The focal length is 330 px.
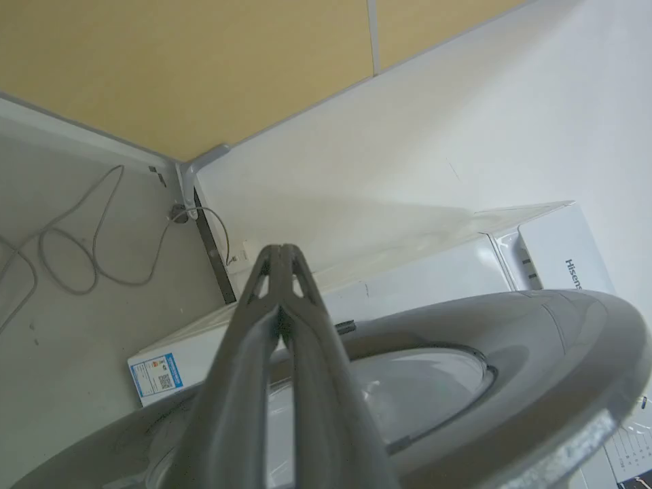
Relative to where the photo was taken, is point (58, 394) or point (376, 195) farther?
point (376, 195)

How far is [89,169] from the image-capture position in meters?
0.793

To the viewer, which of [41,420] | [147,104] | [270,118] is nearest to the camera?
[41,420]

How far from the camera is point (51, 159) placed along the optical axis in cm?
69.0

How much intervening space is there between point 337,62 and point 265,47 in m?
0.212

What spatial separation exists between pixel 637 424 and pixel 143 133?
111.7cm

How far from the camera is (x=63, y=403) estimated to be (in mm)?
536

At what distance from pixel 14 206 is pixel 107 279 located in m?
0.239

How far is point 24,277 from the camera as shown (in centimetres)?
54.7

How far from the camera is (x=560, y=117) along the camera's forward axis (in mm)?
958

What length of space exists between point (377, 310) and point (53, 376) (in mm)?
580

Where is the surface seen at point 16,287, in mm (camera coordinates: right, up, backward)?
(-553, -79, -530)

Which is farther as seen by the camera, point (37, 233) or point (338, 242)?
point (338, 242)

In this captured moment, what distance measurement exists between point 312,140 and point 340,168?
0.468 ft

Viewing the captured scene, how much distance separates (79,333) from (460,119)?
111.2cm

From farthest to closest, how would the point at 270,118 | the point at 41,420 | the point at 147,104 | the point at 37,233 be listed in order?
the point at 270,118 → the point at 147,104 → the point at 37,233 → the point at 41,420

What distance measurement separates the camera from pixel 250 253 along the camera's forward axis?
3.901 ft

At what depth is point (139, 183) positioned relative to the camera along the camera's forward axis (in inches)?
37.50

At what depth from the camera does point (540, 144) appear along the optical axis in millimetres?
971

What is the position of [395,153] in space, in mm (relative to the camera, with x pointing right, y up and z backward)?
(213, 284, -1065)

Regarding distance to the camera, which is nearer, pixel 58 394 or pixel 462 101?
pixel 58 394

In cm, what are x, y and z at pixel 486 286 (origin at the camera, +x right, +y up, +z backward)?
(23.1, -6.2, -51.5)

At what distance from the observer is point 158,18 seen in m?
0.531
